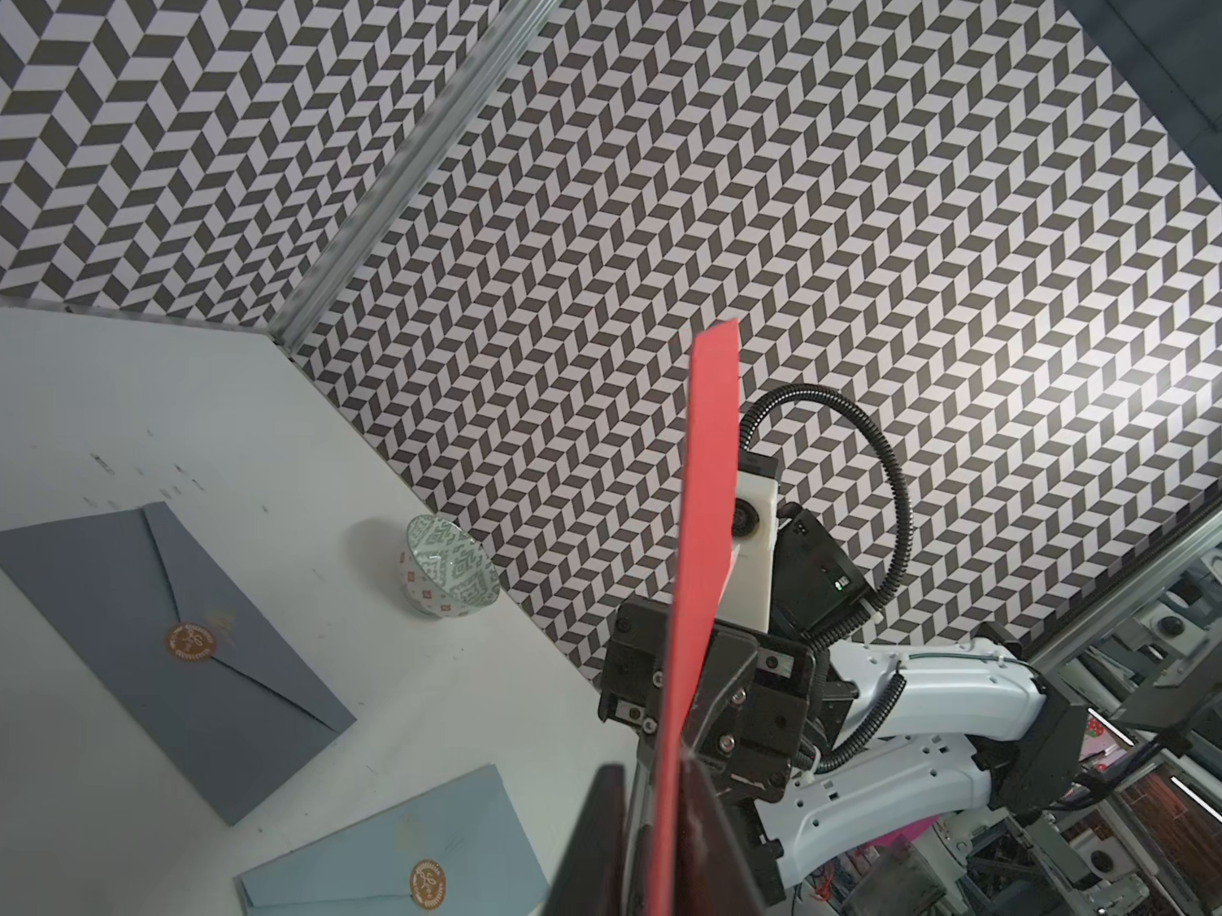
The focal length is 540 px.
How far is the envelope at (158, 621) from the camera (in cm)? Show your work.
Actual size: about 22.6 cm
Opposite edges: (68, 519), (292, 773)
Apparent size = sqrt((292 - 68)^2 + (773 - 519)^2) = 339 px
Distance = focal length * actual size / apparent size = 540 * 22.6 / 339 = 36.0 cm
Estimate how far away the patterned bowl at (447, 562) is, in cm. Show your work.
Actual size: about 10.8 cm
Opposite edges: (406, 534), (480, 608)
Apparent size = sqrt((480 - 406)^2 + (608 - 534)^2) = 105 px
Distance = focal length * actual size / apparent size = 540 * 10.8 / 105 = 55.5 cm
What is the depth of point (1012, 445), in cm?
70.3
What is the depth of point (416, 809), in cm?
42.0
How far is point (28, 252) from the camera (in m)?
0.447
